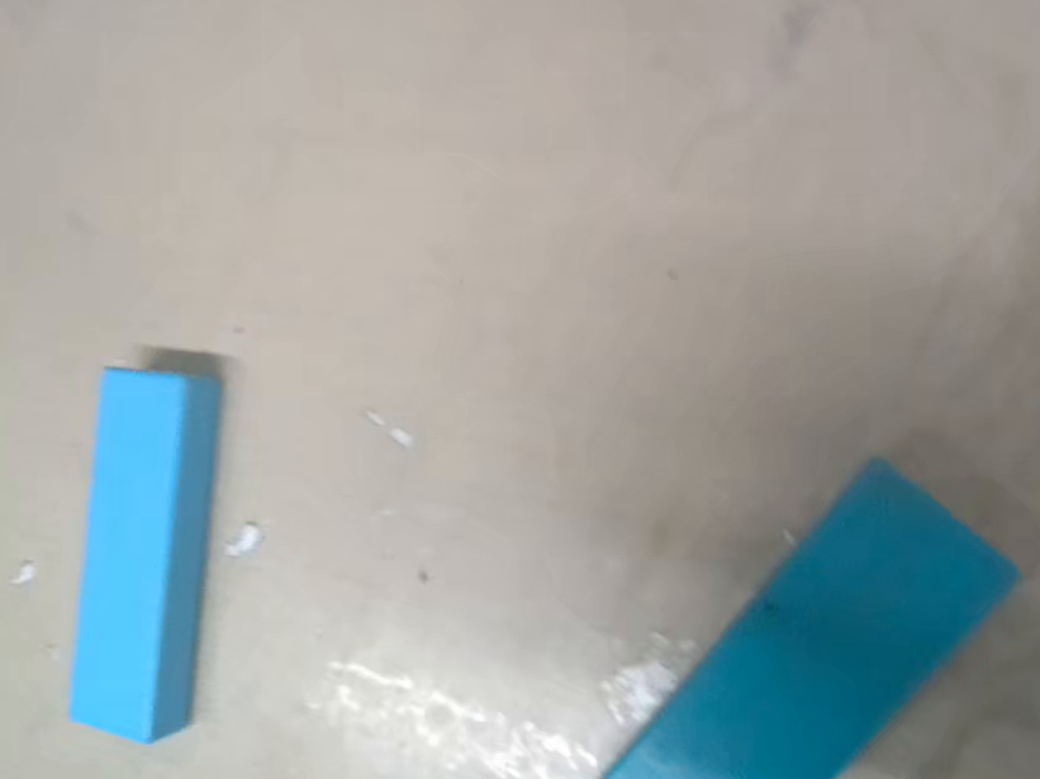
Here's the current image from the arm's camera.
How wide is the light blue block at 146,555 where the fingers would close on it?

~3.1 centimetres

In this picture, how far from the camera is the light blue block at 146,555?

~21.4 centimetres

